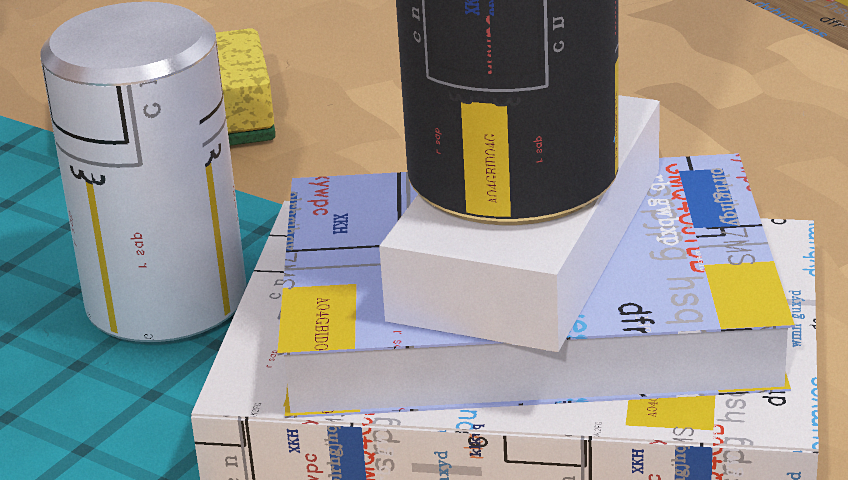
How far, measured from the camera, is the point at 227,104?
87.7cm

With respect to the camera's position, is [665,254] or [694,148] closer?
[665,254]

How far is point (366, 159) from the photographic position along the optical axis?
875 mm

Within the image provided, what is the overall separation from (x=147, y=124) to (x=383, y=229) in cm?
9.5

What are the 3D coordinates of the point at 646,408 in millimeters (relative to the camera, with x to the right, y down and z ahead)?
(76, 58, 648)

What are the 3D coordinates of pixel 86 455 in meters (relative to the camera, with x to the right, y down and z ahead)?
(-0.123, 0.079, 0.694)

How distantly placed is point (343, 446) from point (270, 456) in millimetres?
27

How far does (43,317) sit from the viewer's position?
2.537ft

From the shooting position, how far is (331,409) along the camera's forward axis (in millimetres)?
654

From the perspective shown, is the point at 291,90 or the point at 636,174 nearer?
the point at 636,174

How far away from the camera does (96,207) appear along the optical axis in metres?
0.719

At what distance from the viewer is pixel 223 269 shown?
0.747m

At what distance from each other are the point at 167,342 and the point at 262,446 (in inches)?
4.12

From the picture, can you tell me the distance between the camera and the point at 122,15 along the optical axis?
0.727 meters

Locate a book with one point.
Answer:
[625,342]

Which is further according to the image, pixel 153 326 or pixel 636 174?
pixel 153 326

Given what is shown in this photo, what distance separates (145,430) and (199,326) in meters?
0.059

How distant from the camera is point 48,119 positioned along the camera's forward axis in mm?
926
